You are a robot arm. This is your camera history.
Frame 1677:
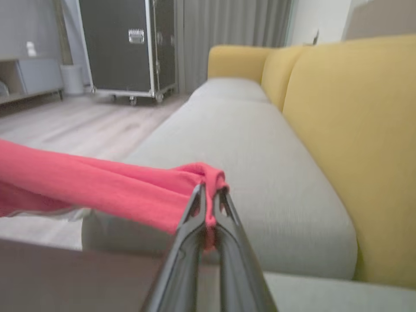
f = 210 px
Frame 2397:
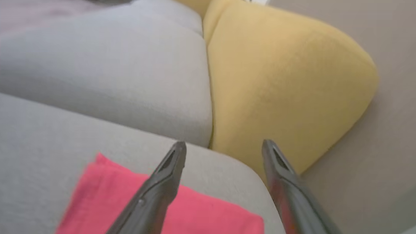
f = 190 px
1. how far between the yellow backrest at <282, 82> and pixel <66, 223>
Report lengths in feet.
1.3 feet
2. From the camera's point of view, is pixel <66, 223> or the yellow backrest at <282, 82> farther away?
the yellow backrest at <282, 82>
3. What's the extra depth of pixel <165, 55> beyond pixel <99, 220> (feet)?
1.9 feet
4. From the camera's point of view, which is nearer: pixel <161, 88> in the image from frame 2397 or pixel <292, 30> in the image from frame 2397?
pixel <292, 30> in the image from frame 2397
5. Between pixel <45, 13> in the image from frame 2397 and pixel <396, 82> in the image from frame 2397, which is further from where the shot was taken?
pixel <45, 13> in the image from frame 2397
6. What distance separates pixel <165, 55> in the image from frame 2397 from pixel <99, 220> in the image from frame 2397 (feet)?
2.1 feet
